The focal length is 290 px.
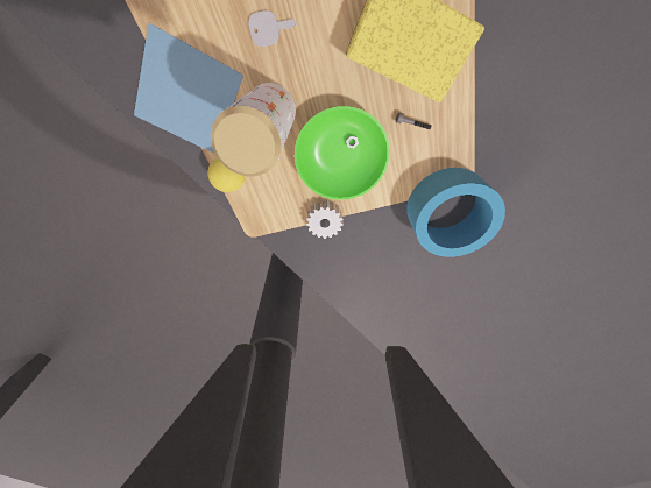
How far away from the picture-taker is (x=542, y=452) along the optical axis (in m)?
0.85

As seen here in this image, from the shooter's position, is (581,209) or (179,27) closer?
(179,27)

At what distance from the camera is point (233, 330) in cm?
156.0

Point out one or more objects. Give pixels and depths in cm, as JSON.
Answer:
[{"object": "bolt", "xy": [411, 121], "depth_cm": 32.3}, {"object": "gear", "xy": [324, 225], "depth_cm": 39.7}, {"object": "sponge", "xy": [412, 36], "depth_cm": 25.6}, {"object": "bowl", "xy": [338, 160], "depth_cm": 35.4}, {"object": "ball", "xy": [224, 177], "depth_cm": 32.6}, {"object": "key", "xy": [267, 28], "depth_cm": 27.6}]

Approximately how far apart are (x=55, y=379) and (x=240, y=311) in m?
1.42

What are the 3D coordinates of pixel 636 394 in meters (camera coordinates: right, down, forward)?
(0.680, 0.327, 0.672)

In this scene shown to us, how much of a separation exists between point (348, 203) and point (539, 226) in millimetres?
270

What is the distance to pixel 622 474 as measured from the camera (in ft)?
3.09

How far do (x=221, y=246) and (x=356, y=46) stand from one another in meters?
1.10

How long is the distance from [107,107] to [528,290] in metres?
1.23

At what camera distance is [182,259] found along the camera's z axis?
1278 millimetres

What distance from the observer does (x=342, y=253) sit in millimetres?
444

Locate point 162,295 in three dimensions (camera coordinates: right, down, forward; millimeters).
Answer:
(-789, 243, 1409)

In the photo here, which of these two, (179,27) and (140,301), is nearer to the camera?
(179,27)

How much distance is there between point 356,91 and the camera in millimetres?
313

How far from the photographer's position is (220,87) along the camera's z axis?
30.8 centimetres

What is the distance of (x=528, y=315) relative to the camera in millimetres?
523

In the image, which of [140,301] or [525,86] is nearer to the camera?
[525,86]
